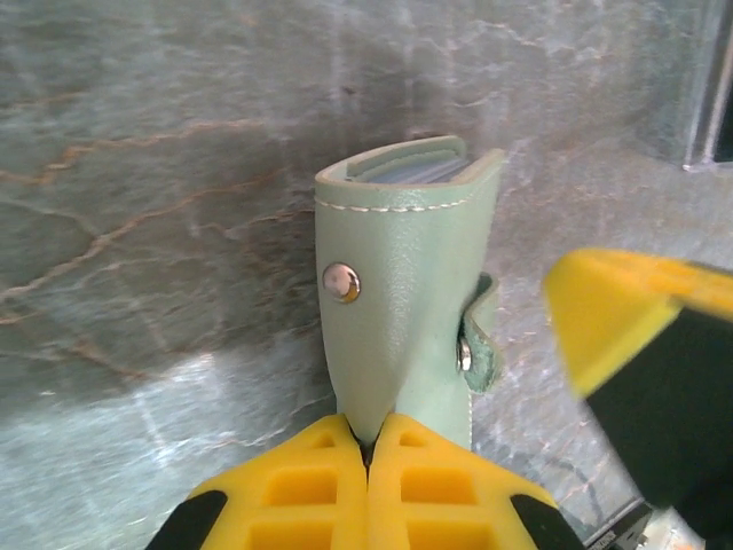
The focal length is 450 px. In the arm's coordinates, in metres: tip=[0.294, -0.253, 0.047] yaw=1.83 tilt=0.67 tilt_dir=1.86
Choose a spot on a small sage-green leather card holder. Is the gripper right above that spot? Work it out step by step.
Small sage-green leather card holder: pixel (401, 287)
Where the gripper would land: (285, 366)
Error right in the picture ~ 0.003 m
Error up in the picture ~ 0.036 m
Picture right, in the arm's axes = (cos(yaw), sin(yaw)) = (cos(1.83), sin(1.83)) = (-0.256, 0.967)
Picture up, in the arm's axes = (-sin(yaw), cos(yaw)) = (-0.967, -0.256)
Move = error right * picture right + error up * picture up = 0.003 * (-0.256, 0.967) + 0.036 * (-0.967, -0.256) = (-0.036, -0.006) m
Goal = tip + move = (0.294, -0.253) + (-0.036, -0.006) = (0.258, -0.259) m
Length of the move = sqrt((-0.036)**2 + (-0.006)**2) = 0.036 m
Lined up (within 0.02 m)? 0.036 >= 0.02, so no
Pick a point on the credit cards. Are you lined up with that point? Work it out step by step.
Credit cards: pixel (406, 171)
Where the gripper would land: (285, 366)
Error right in the picture ~ 0.028 m
Error up in the picture ~ 0.048 m
Picture right, in the arm's axes = (cos(yaw), sin(yaw)) = (cos(1.83), sin(1.83)) = (-0.256, 0.967)
Picture up, in the arm's axes = (-sin(yaw), cos(yaw)) = (-0.967, -0.256)
Move = error right * picture right + error up * picture up = 0.028 * (-0.256, 0.967) + 0.048 * (-0.967, -0.256) = (-0.054, 0.015) m
Goal = tip + move = (0.294, -0.253) + (-0.054, 0.015) = (0.240, -0.238) m
Length of the move = sqrt((-0.054)**2 + 0.015**2) = 0.056 m
Lined up (within 0.02 m)? 0.056 >= 0.02, so no
